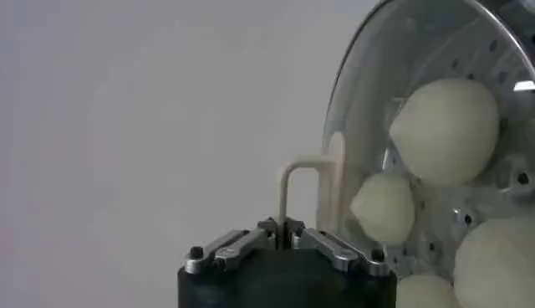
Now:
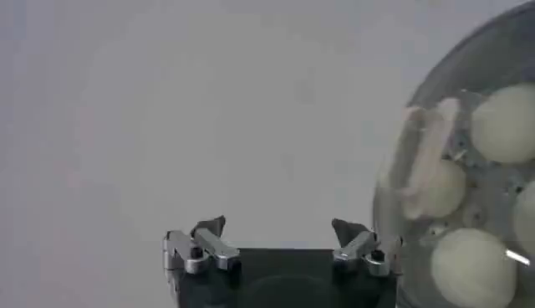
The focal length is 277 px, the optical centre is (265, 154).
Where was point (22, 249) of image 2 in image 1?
out of view
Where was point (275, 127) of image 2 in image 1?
[208, 172]
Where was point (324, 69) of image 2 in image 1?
[236, 90]
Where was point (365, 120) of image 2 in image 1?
[302, 127]
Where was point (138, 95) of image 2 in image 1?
[49, 196]
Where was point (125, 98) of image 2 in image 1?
[37, 204]
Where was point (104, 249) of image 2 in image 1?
out of view
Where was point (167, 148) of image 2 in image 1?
[104, 237]
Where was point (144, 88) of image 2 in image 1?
[52, 186]
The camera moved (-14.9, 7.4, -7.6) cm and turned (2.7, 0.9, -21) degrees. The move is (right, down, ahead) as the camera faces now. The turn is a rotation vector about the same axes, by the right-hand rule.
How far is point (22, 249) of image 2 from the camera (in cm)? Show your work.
Same point in image 1: out of view, so can't triangulate
Depth by eye ≈ 58.5 cm
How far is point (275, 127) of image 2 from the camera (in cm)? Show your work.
Same point in image 1: (208, 172)
Lens distortion: small
With the camera's turn undone = (208, 172) rotated by (-2.7, -0.9, 21) degrees = (198, 162)
Shift in x = 198 - 275 = -77 px
Pixels from centre = 198 - 265 = -67 px
Depth = (focal length * move right - pixels from centre * move ahead) / shift = (277 * (-14.9) - (-67) * (-7.6)) / (-77) = (-4127.3 - 509.2) / (-77) = -4636.5 / (-77) = 60.2 cm
